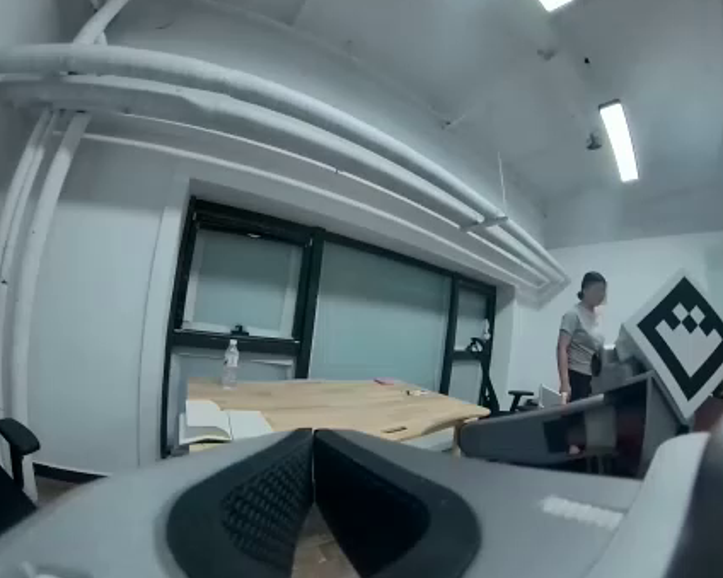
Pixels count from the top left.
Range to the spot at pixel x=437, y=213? 2.00 meters.
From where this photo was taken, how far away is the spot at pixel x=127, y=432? 0.89 meters.
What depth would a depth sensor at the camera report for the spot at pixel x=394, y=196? 1.91 meters.
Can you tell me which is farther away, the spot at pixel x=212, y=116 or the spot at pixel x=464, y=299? The spot at pixel x=464, y=299.
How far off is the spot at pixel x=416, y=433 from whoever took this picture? 0.90 meters.
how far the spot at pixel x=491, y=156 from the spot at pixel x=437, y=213 1.66 meters.
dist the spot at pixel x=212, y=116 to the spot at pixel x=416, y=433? 1.64 meters.
